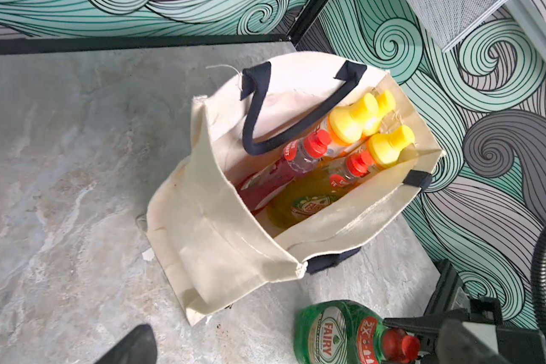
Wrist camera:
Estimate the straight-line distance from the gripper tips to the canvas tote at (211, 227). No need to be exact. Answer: 166 mm
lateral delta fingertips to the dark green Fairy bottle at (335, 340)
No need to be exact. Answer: Right: 50 mm
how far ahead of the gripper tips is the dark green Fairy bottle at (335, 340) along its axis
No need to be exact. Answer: 168 mm
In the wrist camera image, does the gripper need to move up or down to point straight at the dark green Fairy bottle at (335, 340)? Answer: Down
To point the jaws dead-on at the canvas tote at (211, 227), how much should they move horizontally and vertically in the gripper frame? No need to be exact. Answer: Left: 73 mm and down: 63 mm
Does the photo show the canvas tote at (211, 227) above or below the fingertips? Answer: Above
